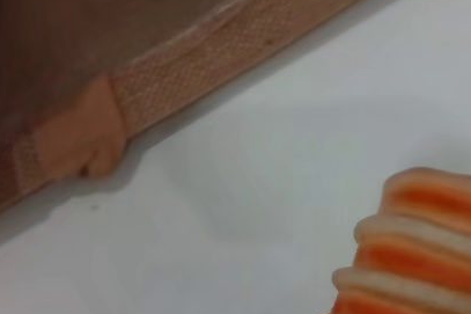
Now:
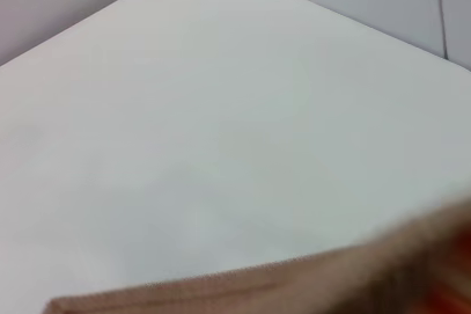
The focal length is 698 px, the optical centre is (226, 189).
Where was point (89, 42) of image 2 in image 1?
out of view
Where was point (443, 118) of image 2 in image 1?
out of view
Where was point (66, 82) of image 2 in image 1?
out of view
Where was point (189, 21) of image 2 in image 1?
out of view
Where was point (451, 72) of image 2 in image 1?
out of view
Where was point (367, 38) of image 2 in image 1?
out of view
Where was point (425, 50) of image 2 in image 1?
out of view
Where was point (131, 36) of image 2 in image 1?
out of view
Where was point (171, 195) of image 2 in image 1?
out of view
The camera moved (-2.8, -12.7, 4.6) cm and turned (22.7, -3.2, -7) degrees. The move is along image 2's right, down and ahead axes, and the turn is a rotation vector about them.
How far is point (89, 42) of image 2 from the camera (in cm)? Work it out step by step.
In image 1: out of view, so can't triangulate
Estimated depth ≈ 71.4 cm
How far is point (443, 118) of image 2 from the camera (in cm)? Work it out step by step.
In image 1: out of view, so can't triangulate
Estimated depth ≈ 46.5 cm
